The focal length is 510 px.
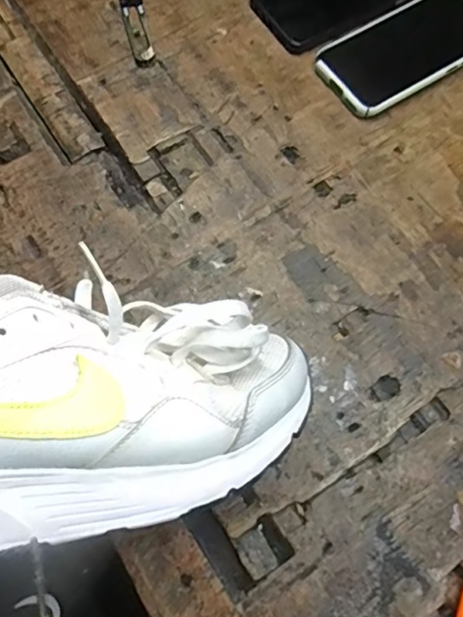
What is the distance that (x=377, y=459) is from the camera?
33.2cm

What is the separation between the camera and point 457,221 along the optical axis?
15.35 inches

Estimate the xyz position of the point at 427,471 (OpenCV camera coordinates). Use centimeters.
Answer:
(12.3, 10.2, 32.9)

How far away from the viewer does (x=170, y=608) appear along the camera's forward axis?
0.992ft

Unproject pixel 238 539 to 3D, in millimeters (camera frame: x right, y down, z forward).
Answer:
(4, 138, 314)

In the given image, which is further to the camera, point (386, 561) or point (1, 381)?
point (386, 561)

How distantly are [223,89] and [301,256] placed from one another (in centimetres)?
16.7

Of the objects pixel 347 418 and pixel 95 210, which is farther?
pixel 95 210

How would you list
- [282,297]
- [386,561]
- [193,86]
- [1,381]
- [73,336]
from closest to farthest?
[1,381] < [73,336] < [386,561] < [282,297] < [193,86]

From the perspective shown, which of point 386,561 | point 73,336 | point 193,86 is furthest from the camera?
point 193,86

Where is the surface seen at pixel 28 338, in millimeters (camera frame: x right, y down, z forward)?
(-83, 12, 208)

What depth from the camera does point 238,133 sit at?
16.36 inches

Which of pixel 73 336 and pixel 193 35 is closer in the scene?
pixel 73 336

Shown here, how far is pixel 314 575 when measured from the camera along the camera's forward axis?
12.14 inches

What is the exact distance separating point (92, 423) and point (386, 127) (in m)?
0.34

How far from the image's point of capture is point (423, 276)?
374mm

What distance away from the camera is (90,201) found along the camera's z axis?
392 millimetres

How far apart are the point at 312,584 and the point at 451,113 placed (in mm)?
368

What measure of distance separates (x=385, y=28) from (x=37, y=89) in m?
0.31

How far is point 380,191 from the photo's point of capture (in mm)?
397

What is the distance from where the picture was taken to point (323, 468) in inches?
12.95

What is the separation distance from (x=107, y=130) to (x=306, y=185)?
0.17 metres

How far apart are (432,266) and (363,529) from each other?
0.613 ft
